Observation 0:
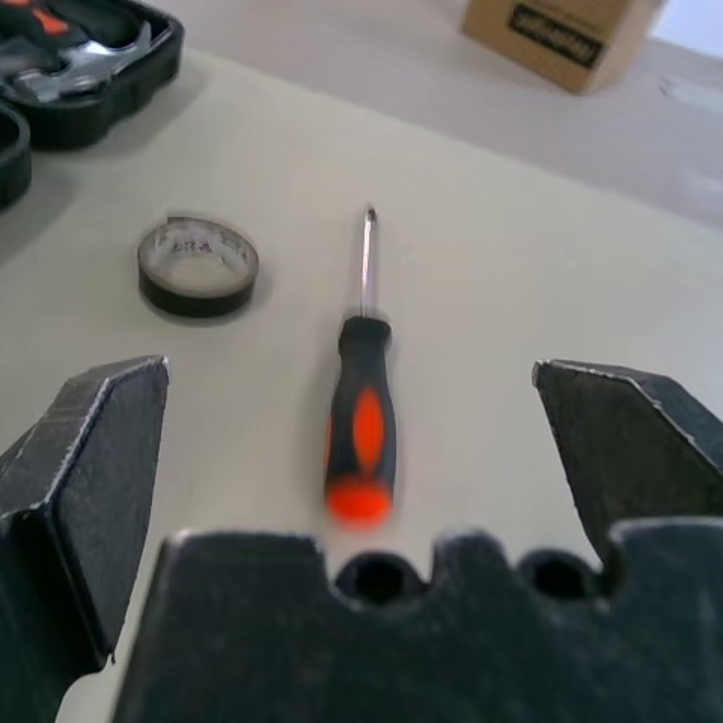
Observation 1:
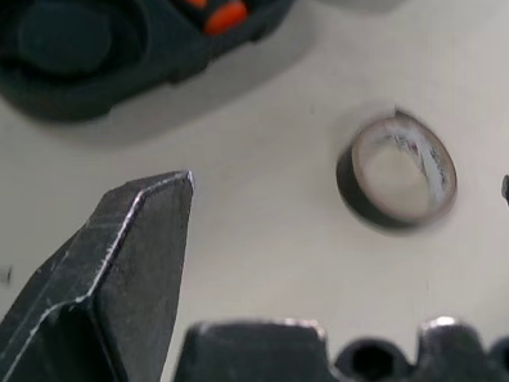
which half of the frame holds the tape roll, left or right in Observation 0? left
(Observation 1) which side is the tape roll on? right
